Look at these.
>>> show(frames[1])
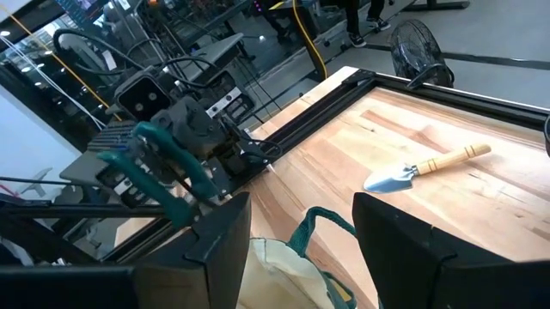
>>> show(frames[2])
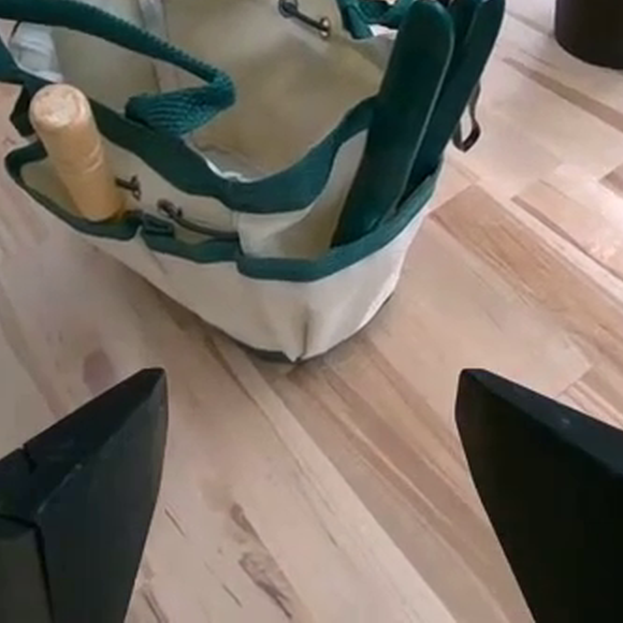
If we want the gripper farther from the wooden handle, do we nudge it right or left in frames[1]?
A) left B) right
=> A
